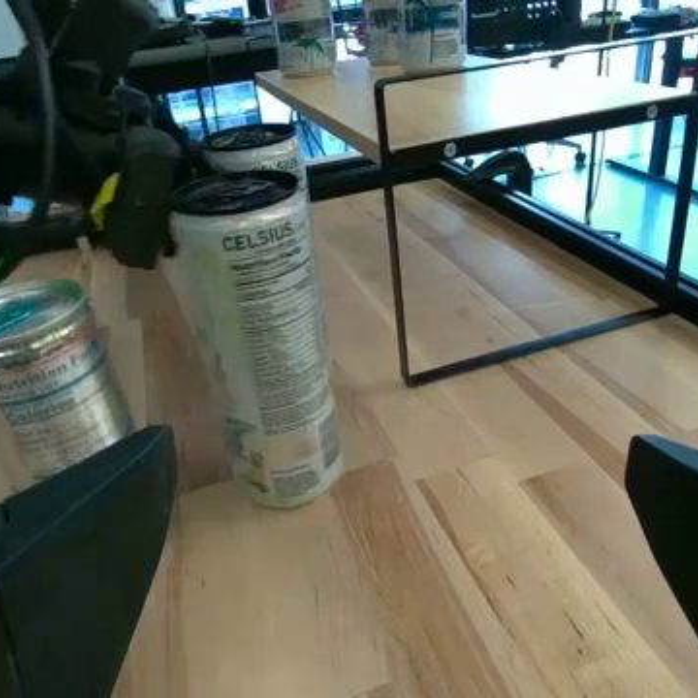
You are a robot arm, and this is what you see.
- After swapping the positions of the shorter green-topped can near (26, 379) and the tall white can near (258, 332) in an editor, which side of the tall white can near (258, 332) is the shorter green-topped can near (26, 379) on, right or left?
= right
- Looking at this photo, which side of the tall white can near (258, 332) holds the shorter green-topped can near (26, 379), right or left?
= left
